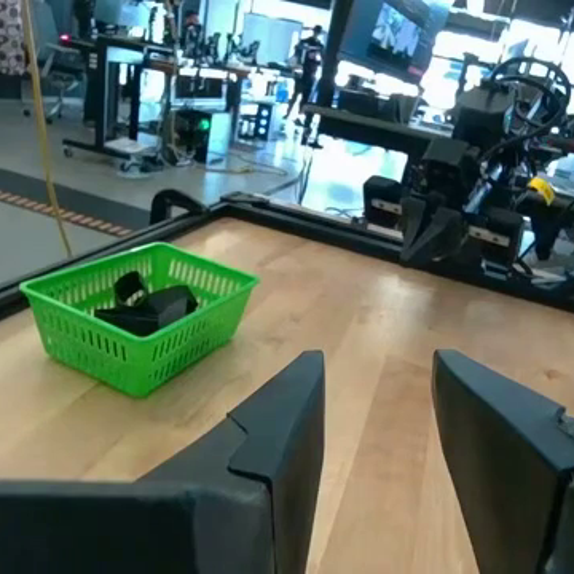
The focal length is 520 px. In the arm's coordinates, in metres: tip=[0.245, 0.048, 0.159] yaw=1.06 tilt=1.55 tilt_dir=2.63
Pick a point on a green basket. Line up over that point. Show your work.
Green basket: at (133, 361)
Going straight down, the gripper lands: below the picture
Gap right in the picture ≈ -0.124 m
Gap up in the picture ≈ 0.223 m
Picture right, in the arm's axes = (cos(yaw), sin(yaw)) = (cos(1.06), sin(1.06)) = (0.489, 0.872)
Picture up, in the arm's axes = (-sin(yaw), cos(yaw)) = (-0.872, 0.489)
Move = gap right × picture right + gap up × picture up = -0.124 × (0.489, 0.872) + 0.223 × (-0.872, 0.489) = (-0.255, 0.001) m
Goal = tip + move = (0.245, 0.048) + (-0.255, 0.001) = (-0.010, 0.049) m
Distance to move = √((-0.255)² + 0.001²) = 0.255 m
Already lined up (within 0.02 m)? 0.255 ≥ 0.02, so no
